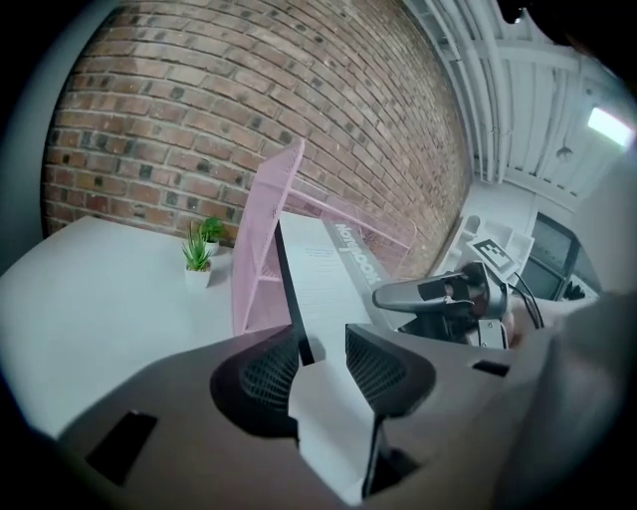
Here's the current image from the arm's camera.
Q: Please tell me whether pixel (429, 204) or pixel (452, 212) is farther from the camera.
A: pixel (452, 212)
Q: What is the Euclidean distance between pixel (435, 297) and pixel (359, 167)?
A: around 0.624m
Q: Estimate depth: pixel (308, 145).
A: around 0.445m
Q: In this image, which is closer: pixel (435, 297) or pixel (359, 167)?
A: pixel (435, 297)
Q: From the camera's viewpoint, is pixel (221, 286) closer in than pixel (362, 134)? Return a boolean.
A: true
